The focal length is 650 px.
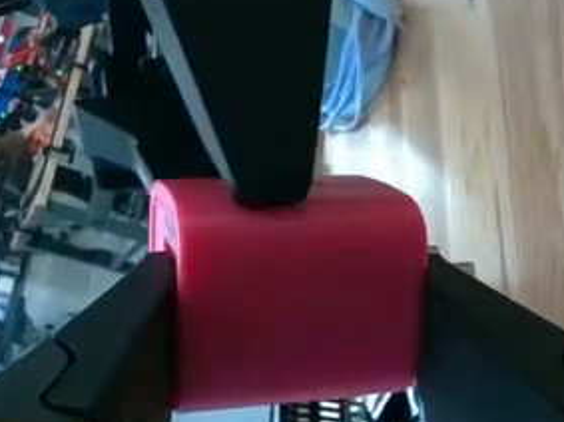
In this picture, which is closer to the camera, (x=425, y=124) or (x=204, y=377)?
(x=204, y=377)

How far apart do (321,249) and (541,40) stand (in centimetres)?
38.8

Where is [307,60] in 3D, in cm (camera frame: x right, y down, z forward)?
(0.4, -2.3, 9.7)

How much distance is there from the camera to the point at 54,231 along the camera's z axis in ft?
12.012

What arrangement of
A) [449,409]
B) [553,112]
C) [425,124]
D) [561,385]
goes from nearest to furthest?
[561,385]
[449,409]
[553,112]
[425,124]

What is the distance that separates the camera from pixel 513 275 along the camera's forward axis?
1.285 ft

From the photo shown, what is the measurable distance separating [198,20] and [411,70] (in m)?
0.478

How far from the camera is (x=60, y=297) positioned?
380.8 centimetres

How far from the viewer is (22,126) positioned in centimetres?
361.5

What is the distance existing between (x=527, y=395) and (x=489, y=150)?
1.292ft

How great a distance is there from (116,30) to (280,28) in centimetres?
8.6

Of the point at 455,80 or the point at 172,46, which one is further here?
the point at 455,80

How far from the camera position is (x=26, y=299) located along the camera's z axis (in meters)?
3.724

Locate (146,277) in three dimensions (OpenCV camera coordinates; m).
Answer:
(-0.019, 0.009, 0.091)

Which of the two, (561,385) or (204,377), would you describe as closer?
(561,385)

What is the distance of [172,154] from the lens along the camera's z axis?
15.9 cm

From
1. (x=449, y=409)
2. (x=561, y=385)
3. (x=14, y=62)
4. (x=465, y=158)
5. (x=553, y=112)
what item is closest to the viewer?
(x=561, y=385)

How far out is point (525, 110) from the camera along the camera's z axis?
1.375 ft

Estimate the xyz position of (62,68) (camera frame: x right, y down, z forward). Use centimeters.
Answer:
(-130.9, -85.0, 373.8)

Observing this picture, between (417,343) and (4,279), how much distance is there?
3.953 m

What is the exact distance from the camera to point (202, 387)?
88mm

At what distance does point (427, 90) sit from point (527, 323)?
18.33 inches

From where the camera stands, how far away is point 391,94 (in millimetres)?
568
